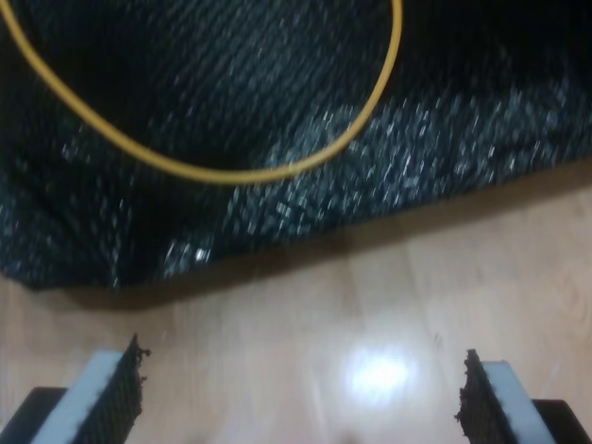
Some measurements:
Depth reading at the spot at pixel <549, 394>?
32.8 centimeters.

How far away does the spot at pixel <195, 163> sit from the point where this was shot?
35.1 centimeters.

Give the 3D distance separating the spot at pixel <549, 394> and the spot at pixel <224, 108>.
25.6 centimeters.

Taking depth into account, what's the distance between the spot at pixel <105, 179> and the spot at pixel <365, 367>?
19.3 centimeters.

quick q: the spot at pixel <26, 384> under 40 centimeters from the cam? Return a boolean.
True

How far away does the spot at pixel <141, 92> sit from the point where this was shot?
37.0 centimeters.

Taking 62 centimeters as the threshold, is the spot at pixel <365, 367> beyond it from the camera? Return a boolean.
False

